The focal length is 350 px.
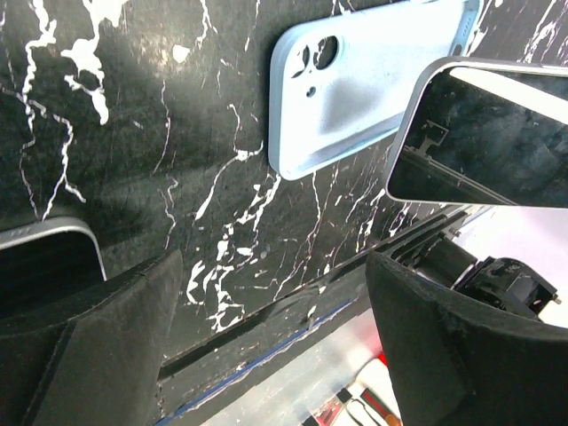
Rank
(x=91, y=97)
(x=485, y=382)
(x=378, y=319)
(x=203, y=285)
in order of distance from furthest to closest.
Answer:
(x=203, y=285) → (x=378, y=319) → (x=91, y=97) → (x=485, y=382)

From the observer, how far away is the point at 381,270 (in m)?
0.130

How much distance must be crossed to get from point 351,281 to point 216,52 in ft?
1.042

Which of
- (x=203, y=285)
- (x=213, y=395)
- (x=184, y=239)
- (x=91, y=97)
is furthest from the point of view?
(x=213, y=395)

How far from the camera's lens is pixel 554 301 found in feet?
1.325

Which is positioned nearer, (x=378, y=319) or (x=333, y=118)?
(x=378, y=319)

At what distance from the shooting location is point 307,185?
221mm

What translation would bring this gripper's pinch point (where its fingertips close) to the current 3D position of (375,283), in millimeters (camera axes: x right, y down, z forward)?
(40, 8, -13)

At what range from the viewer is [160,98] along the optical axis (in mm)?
126

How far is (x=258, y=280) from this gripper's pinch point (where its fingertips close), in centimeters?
10.7

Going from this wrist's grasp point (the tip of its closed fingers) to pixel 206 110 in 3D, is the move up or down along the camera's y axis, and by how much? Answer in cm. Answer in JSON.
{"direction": "up", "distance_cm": 6.1}

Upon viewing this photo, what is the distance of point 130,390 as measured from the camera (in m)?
0.099

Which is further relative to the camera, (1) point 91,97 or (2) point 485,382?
(1) point 91,97

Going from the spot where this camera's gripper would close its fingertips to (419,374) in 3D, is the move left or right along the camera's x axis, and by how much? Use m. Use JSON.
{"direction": "right", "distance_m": 0.041}

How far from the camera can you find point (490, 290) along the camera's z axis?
0.408 m

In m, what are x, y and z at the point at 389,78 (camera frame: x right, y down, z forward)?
(0.068, -0.083, 0.209)

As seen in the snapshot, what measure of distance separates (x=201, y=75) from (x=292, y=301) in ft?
0.782

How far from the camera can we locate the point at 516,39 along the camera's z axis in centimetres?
29.4

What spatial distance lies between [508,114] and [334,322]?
338 millimetres

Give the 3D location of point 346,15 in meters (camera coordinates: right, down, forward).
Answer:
(0.032, -0.092, 0.157)

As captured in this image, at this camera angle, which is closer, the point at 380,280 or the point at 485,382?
the point at 485,382

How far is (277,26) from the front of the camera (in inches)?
5.50

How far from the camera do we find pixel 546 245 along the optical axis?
0.643 meters

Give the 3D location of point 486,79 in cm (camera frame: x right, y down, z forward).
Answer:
(8.4, -5.5, 13.7)

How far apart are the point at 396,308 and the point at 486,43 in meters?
0.253

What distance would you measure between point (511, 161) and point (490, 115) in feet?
0.099

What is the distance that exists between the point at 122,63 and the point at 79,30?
1.5 cm
